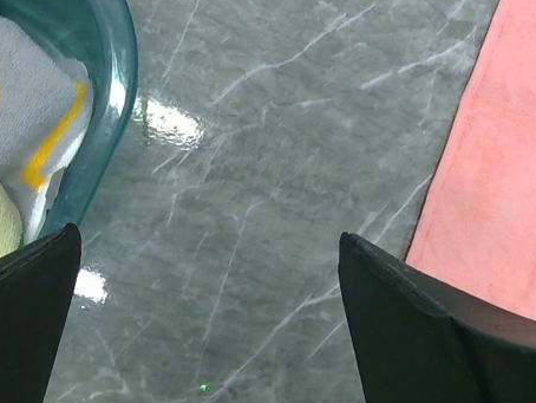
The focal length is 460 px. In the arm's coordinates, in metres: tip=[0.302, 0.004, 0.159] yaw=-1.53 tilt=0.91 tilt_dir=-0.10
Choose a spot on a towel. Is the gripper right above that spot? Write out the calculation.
Towel: at (512, 225)
Where the gripper would land: (177, 217)
Error right in the image ≈ 0.239 m
Error up in the image ≈ -0.005 m
Image right, in the arm's axes = (cos(yaw), sin(yaw)) = (cos(-1.53), sin(-1.53)) = (0.041, -0.999)
Image up, in the arm's axes = (-sin(yaw), cos(yaw)) = (0.999, 0.041)
Move = error right * image right + error up * image up = 0.239 * (0.041, -0.999) + (-0.005) * (0.999, 0.041) = (0.005, -0.239) m
Goal = tip + move = (0.302, 0.004) + (0.005, -0.239) = (0.307, -0.235) m
Length of the move = sqrt(0.005^2 + (-0.239)^2) = 0.239 m
Lined up (within 0.02 m)? 0.239 >= 0.02, so no
